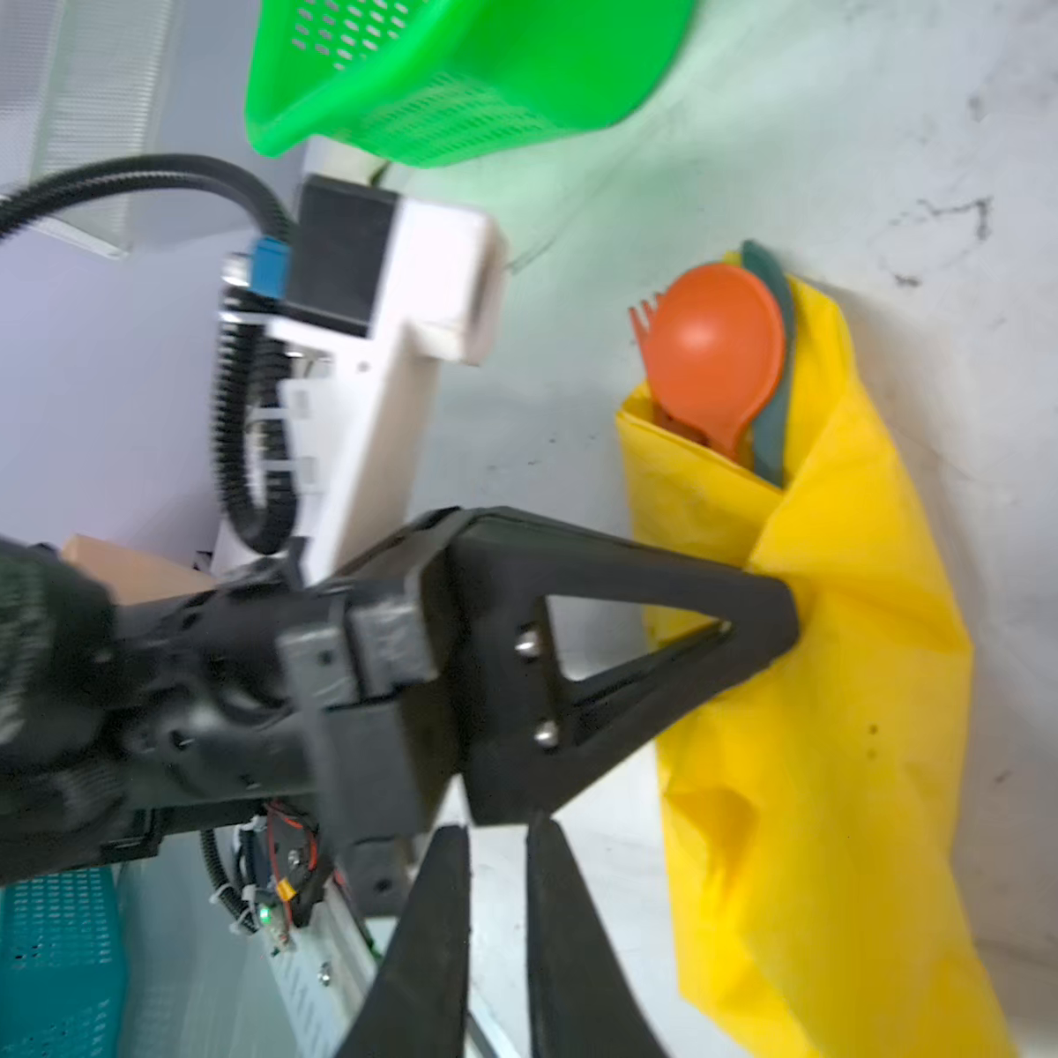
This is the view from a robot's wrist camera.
To look directly at the napkin seen at (845, 733), should a person facing the camera head-on turn right or left?
left

Where should a robot be, left or right of the napkin seen at (845, 733), to pull it away from the side edge of the picture it's nearest?
left

